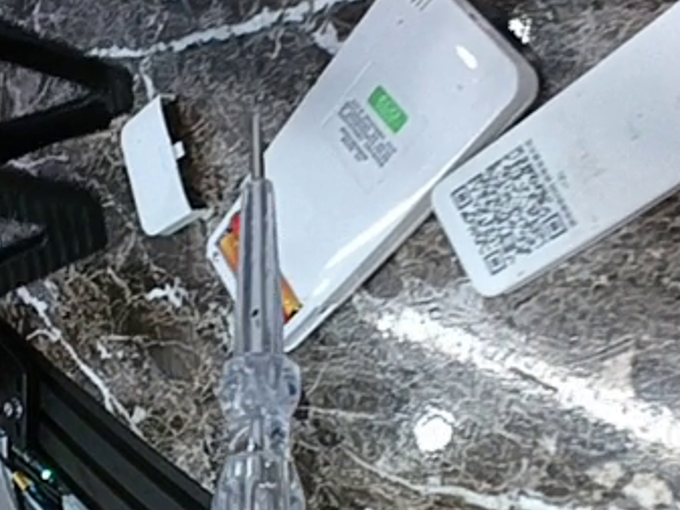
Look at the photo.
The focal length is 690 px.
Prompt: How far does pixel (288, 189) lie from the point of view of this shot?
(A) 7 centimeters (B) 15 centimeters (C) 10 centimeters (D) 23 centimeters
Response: D

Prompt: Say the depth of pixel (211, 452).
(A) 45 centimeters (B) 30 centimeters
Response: B

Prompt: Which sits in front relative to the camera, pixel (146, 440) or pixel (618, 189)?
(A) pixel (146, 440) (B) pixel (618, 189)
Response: B

